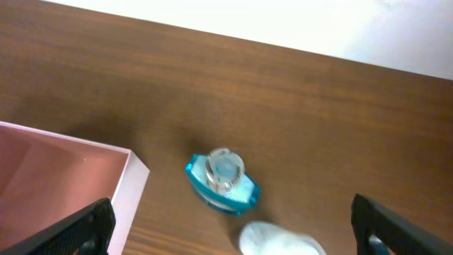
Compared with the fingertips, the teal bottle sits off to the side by 0.3 cm to the left.
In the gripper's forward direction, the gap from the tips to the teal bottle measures 7.8 cm.
